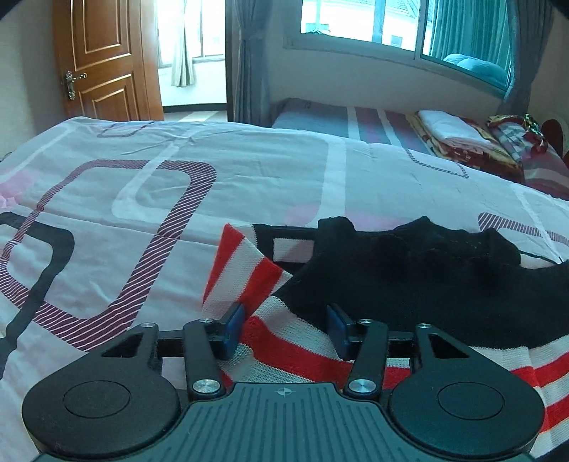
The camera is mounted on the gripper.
Question: What's the range from the camera to the spot at x=285, y=238? Roughly is fine.
Answer: 20 cm

Question: Which object, the spot at x=401, y=65 or the small black knitted garment near x=408, y=283, has more distance to the camera?
Answer: the spot at x=401, y=65

Question: How far is the wooden door near x=103, y=61 away from the small black knitted garment near x=408, y=283? Roughly is fine.
Answer: 204 cm

